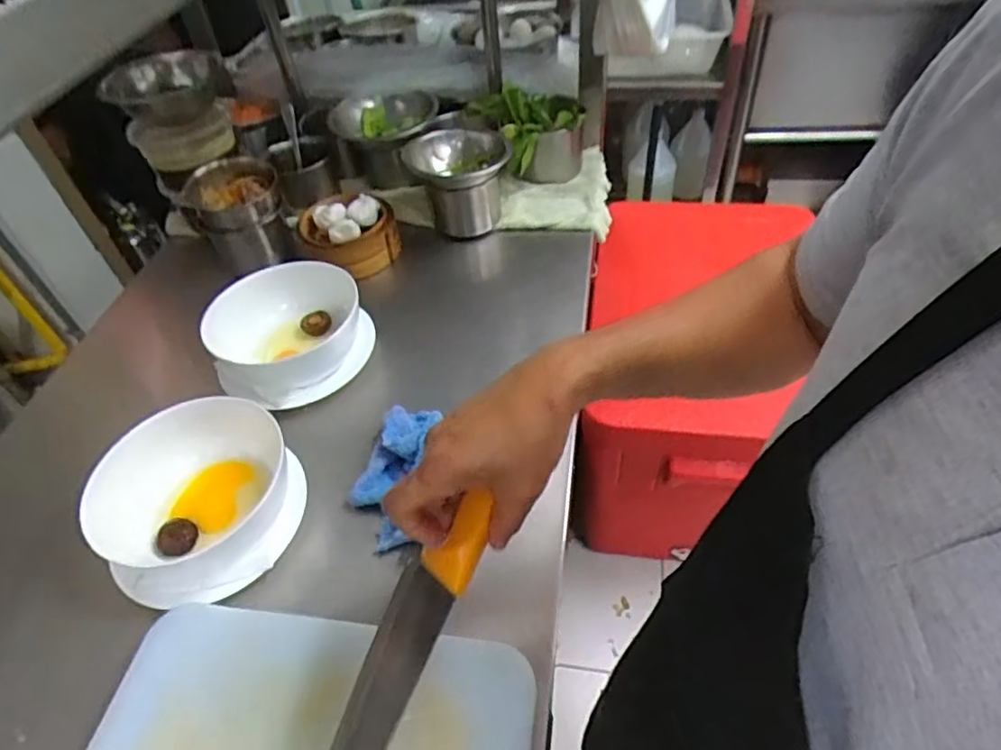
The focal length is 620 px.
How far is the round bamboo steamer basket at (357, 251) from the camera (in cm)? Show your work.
Edges: (297, 238), (401, 238)
Actual size ~ 15.8 cm
Size in pixels = 401 - 297 = 104 px
Distance from the camera = focal length * actual size / size in pixels = 620 * 15.8 / 104 = 94.2 cm
